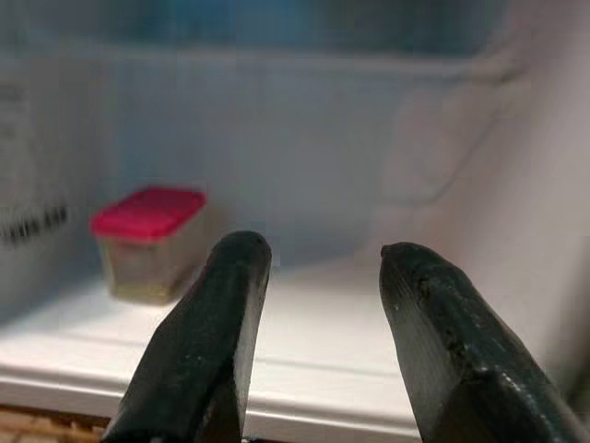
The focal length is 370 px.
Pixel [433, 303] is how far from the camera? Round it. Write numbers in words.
Seven centimetres.
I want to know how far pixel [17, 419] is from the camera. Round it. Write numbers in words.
Twenty-four centimetres.
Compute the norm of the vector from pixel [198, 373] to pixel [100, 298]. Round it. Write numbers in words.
Twenty-six centimetres.
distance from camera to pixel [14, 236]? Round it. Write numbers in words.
Twenty-eight centimetres.
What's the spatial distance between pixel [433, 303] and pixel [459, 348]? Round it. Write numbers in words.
One centimetre.
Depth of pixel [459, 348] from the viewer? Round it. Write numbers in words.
Six centimetres.
